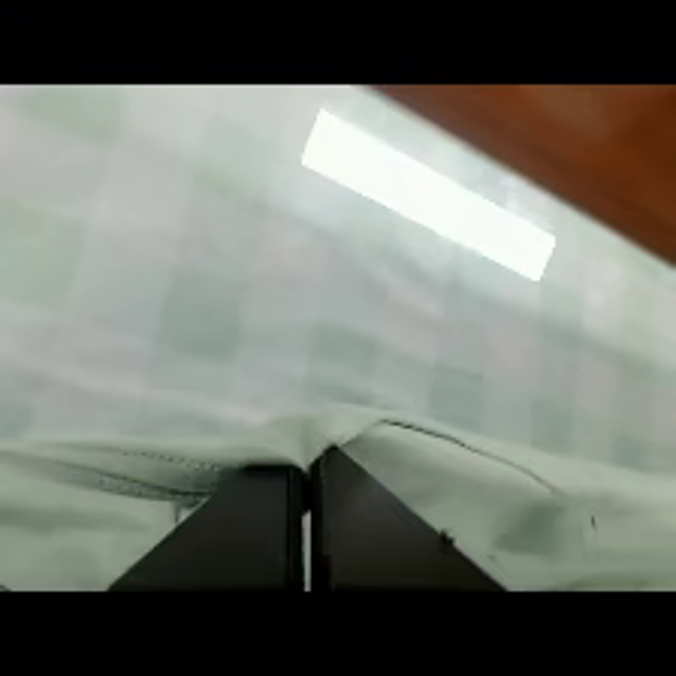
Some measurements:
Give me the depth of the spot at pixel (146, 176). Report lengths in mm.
326 mm
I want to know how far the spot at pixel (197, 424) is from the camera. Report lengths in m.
0.321 m
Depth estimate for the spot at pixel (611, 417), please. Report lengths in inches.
18.5 in
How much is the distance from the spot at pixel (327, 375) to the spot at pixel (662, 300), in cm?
29.1 cm
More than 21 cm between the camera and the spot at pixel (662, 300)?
yes
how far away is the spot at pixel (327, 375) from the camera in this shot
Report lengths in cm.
36.0 cm
